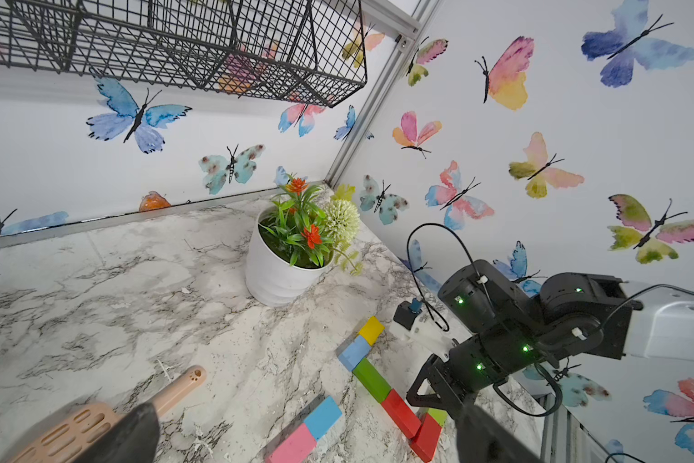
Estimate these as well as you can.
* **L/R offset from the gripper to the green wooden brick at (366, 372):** 10 cm right
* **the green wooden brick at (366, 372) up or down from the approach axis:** down
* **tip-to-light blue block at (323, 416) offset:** 2 cm right / 29 cm down / 20 cm forward
